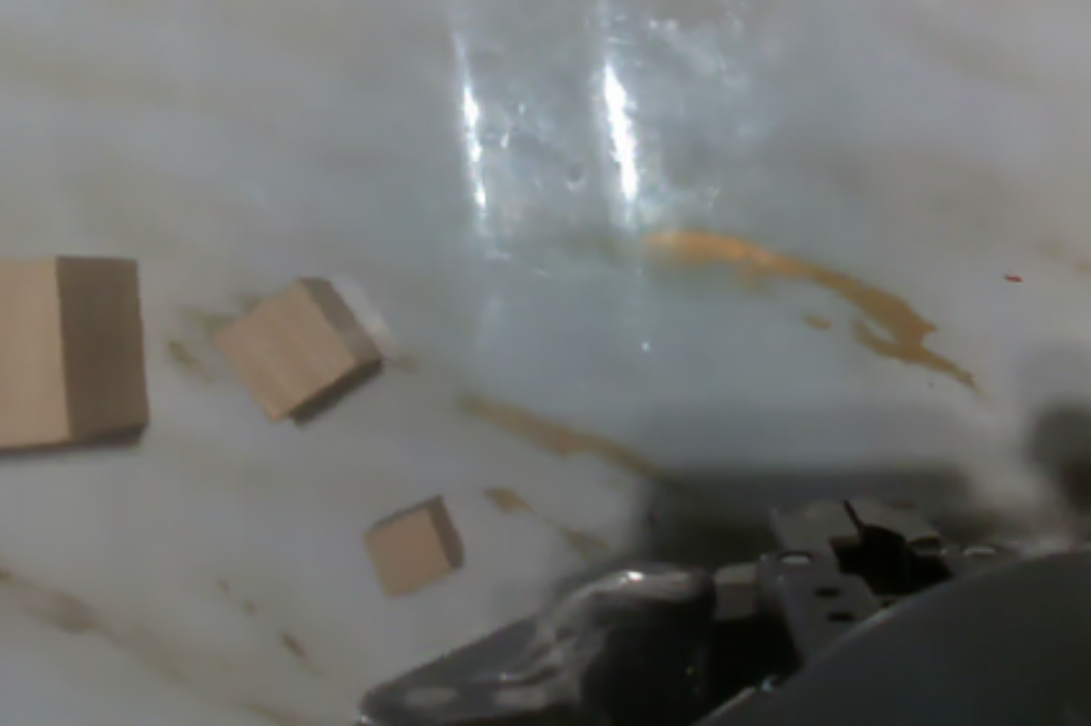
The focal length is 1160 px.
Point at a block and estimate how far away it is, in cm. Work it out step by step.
Location: (8, 337)
Edge pixels: (4, 263), (18, 445)
Span in the image = √((18 − 4)² + (445 − 263)²) = 183 px
Actual span ≈ 4.7 cm
Depth = focal length × actual span / span in the image = 1160 × 4.7 / 183 = 29.8 cm
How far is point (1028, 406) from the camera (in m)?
0.353
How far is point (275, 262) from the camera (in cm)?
35.1
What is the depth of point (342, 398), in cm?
35.0
